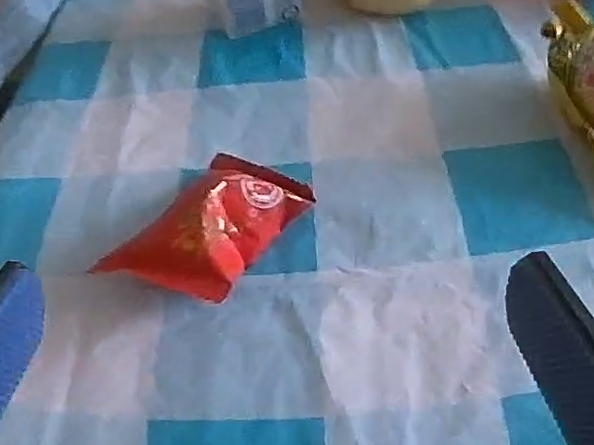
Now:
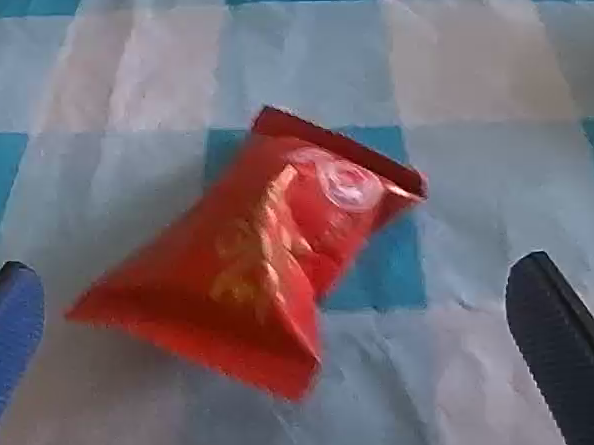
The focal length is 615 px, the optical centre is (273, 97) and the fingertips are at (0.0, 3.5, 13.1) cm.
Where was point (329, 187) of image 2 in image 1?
[248, 193]
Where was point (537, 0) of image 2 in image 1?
[423, 70]
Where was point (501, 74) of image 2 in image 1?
[386, 125]
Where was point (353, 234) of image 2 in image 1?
[266, 223]
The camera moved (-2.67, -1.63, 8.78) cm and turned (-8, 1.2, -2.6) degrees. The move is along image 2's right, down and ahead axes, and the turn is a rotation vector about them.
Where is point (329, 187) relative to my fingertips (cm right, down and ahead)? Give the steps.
In image 1: (248, 193)
Lens distortion: small
Corrected for the turn = (248, 193) rotated by (8, -1.2, 2.6) degrees = (233, 105)
Shift in x = 233 - 329 = -96 px
Pixels from centre = 233 - 273 = -40 px
Depth = (focal length * move right - pixels from centre * move ahead) / shift = (615 * (-2.67) - (-40) * 8.78) / (-96) = (-1642.05 - (-351.2)) / (-96) = -1290.85 / (-96) = 13.4 cm
Right of the camera = (x - centre x) * depth / focal length = (329 - 273) * 13.4 / 615 = 1.2 cm
Down from the camera = (y - centre y) * depth / focal length = (187 - 97) * 13.4 / 615 = 2.0 cm
From the fingertips = (right, down, depth) - fingertips = (1.2, 2.0, 13.4) - (0.0, 3.5, 13.1) = (1.2, -1.5, 0.3) cm
Is that point where the fingertips would close? maybe
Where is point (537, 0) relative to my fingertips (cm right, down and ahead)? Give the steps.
In image 1: (423, 70)
Lens distortion: too large to triangulate
Estimated depth ≈ 20.8 cm
Right of the camera ≈ 9.6 cm
Down from the camera ≈ -3.5 cm
From the fingertips = (right, down, depth) - fingertips = (9.6, -3.5, 20.8) - (0.0, 3.5, 13.1) = (9.6, -7.0, 7.7) cm
Is that point where the fingertips would close? no
